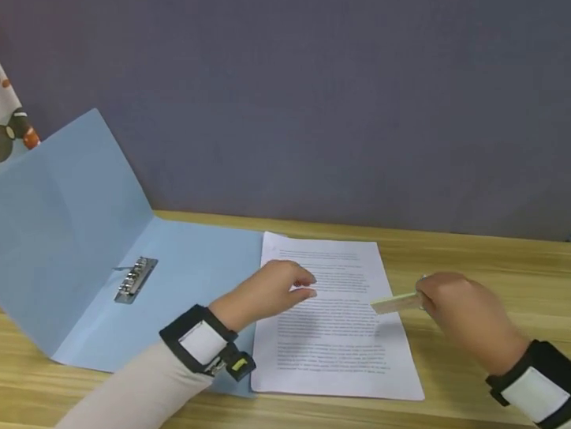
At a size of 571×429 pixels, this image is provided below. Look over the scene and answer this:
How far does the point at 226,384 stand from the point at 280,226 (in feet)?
1.04

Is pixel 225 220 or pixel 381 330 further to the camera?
pixel 225 220

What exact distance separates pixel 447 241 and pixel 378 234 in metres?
0.12

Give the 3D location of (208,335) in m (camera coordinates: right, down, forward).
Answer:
(-0.074, 0.131, 0.361)

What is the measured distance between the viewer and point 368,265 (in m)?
0.65

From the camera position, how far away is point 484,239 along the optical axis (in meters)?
0.71

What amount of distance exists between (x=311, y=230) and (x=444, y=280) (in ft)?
1.04

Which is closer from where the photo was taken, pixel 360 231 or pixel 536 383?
pixel 536 383

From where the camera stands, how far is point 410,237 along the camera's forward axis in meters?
0.70

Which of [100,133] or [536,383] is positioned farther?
[100,133]

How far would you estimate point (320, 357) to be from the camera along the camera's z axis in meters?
0.49

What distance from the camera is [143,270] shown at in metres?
0.59

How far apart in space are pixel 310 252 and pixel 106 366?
357 mm

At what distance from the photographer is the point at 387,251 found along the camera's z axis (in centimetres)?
67.1

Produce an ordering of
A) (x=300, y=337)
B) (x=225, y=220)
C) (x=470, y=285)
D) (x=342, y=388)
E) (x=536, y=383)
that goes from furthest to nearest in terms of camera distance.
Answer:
(x=225, y=220)
(x=300, y=337)
(x=342, y=388)
(x=470, y=285)
(x=536, y=383)

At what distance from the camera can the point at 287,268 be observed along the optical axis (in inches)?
17.16

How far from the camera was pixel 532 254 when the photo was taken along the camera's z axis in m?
0.69

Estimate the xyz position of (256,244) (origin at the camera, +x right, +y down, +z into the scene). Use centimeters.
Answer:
(-5.1, 5.8, 65.4)

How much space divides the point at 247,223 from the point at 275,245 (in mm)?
73

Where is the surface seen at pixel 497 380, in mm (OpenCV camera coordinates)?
(187, 163, 344)

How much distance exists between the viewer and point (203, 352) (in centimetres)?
35.7

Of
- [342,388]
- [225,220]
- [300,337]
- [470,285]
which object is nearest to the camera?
[470,285]

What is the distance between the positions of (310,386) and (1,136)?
60.1cm
